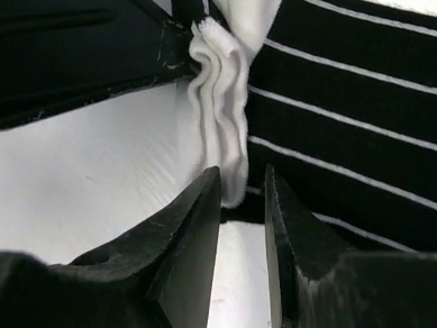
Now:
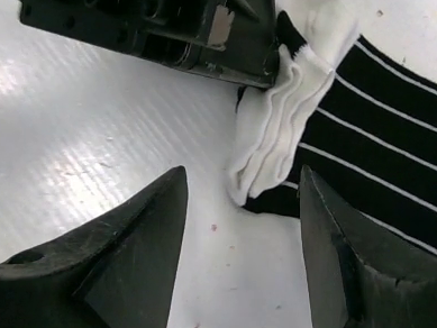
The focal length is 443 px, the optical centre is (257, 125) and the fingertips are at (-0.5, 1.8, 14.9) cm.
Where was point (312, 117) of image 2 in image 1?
[251, 104]
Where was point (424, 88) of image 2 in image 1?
[407, 28]
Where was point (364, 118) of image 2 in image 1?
[323, 91]
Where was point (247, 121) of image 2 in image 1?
[184, 123]
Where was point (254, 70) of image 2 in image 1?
[143, 72]
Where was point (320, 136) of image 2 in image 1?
[271, 125]
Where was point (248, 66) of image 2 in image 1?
[131, 72]
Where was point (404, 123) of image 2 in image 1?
[385, 87]
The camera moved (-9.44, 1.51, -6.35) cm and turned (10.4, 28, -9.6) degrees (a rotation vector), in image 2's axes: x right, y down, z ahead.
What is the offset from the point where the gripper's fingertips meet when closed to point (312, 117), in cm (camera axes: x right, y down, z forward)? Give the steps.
Match in image 1: (251, 104)
Lens distortion: small
With the camera's turn undone = (251, 104) rotated by (-10.4, -28, 9.6) degrees = (10, 168)
Parallax in x = 10 - 312 = -302 px
Pixels from centre = 10 - 257 = -247 px
Depth = (focal length * move right - pixels from centre * move ahead) / parallax = (443 * (-9.44) - (-247) * (-6.35)) / (-302) = (-4181.92 - 1568.45) / (-302) = -5750.37 / (-302) = 19.0 cm
Right of the camera = (x - centre x) * depth / focal length = (312 - 257) * 19.0 / 443 = 2.4 cm
Down from the camera = (y - centre y) * depth / focal length = (117 - 125) * 19.0 / 443 = -0.3 cm
Offset = (right, down, depth) - fingertips = (2.4, -0.3, 19.0) - (-0.5, 1.8, 14.9) = (2.9, -2.1, 4.1) cm
Between the fingers? no
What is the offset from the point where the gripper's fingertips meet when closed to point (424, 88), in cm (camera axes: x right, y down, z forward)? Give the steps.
Match in image 1: (407, 28)
Lens distortion: small
With the camera's turn undone = (407, 28) rotated by (-10.4, -28, 9.6) degrees = (191, 120)
Parallax in x = 191 - 424 = -233 px
Pixels from centre = 191 - 257 = -66 px
Depth = (focal length * move right - pixels from centre * move ahead) / parallax = (443 * (-9.44) - (-66) * (-6.35)) / (-233) = (-4181.92 - 419.1) / (-233) = -4601.02 / (-233) = 19.7 cm
Right of the camera = (x - centre x) * depth / focal length = (424 - 257) * 19.7 / 443 = 7.4 cm
Down from the camera = (y - centre y) * depth / focal length = (88 - 125) * 19.7 / 443 = -1.6 cm
Offset = (right, down, depth) - fingertips = (7.4, -1.6, 19.7) - (-0.5, 1.8, 14.9) = (7.9, -3.4, 4.8) cm
Between the fingers? no
